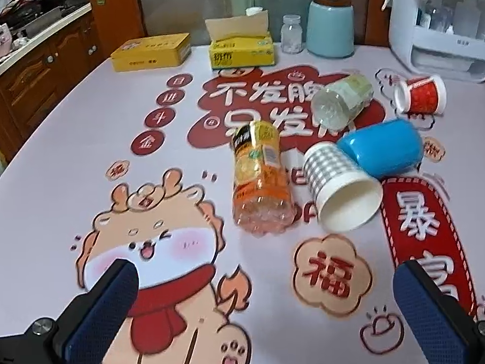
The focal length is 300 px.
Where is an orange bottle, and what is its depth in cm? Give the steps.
Position in the image: (259, 180)
Edges: (233, 178), (288, 176)
Size in pixels = √((288 − 233)² + (178 − 176)²) = 55 px
Real size ≈ 5.7 cm
Depth = focal length × real size / size in pixels = 300 × 5.7 / 55 = 31.1 cm
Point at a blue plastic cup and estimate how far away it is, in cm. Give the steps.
Position in the image: (383, 148)
Edges: (373, 124), (390, 175)
Size in pixels = √((390 − 373)² + (175 − 124)²) = 54 px
Real size ≈ 6.6 cm
Depth = focal length × real size / size in pixels = 300 × 6.6 / 54 = 36.7 cm
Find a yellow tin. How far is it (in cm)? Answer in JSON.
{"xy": [151, 52], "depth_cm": 62.1}
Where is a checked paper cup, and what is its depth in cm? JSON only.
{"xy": [341, 185], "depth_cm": 27.9}
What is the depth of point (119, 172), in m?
0.402
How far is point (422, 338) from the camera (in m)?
0.081
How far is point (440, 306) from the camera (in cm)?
7.6
